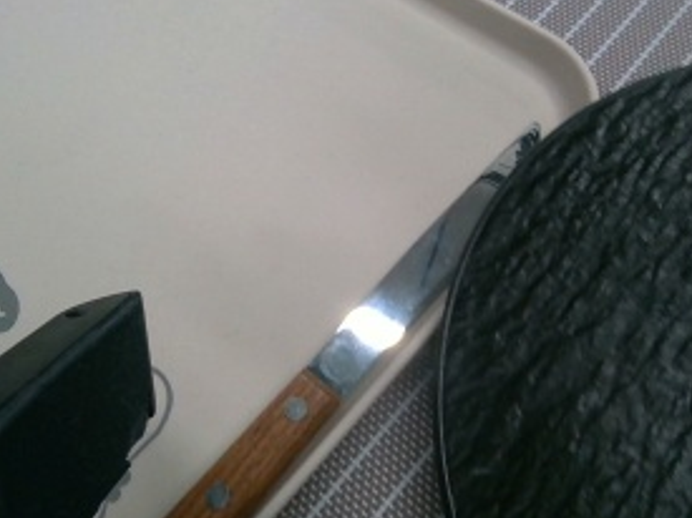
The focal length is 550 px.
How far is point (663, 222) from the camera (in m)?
0.15
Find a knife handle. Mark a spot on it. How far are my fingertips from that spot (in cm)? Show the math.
Where the fingertips would meet: pixel (412, 308), depth ≈ 11.2 cm
Knife handle: pixel (215, 509), depth ≈ 13.2 cm
Ahead = object depth − fingertip depth = 13.2 − 11.2 = 2.0 cm
Right of the fingertips ≈ -4.6 cm
Down from the fingertips ≈ 5.0 cm
Straight-line distance = √(ahead² + right² + down²) = √(2.0² + (-4.6)² + 5.0²) = 7.1 cm
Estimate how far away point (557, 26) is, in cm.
19.9
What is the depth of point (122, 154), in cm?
18.5
